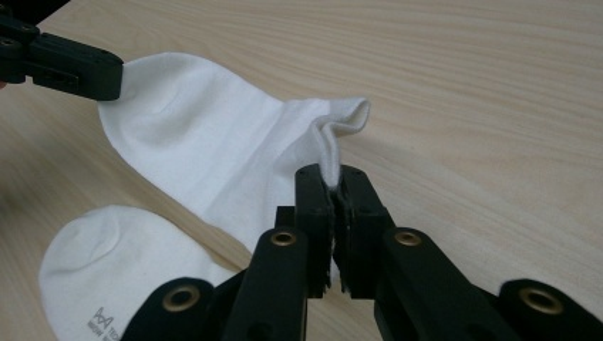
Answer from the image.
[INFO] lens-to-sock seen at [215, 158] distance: 181 millimeters.
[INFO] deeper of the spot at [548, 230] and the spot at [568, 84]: The spot at [568, 84].
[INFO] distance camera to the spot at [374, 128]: 192 millimeters.
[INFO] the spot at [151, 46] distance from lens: 299 millimeters.
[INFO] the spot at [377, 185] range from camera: 172 millimeters.
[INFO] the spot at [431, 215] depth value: 157 millimeters.
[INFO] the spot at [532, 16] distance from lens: 211 millimeters.
